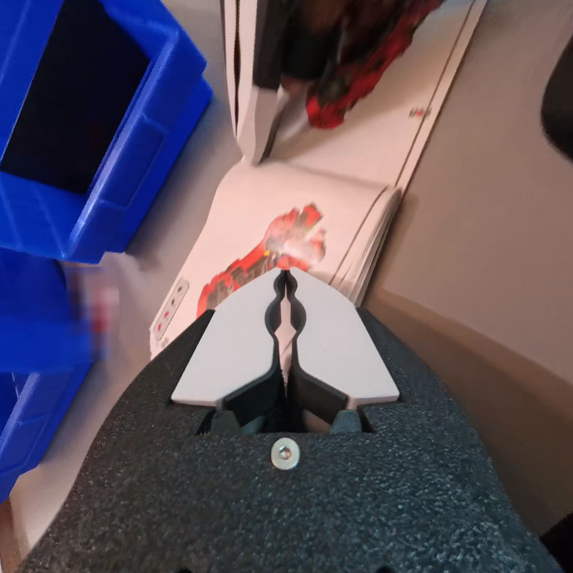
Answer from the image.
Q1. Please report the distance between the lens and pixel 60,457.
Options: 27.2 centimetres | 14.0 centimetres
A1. 27.2 centimetres

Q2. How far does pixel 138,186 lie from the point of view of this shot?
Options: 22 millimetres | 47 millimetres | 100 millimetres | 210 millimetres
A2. 210 millimetres

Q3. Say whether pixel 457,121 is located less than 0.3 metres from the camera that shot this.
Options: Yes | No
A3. Yes

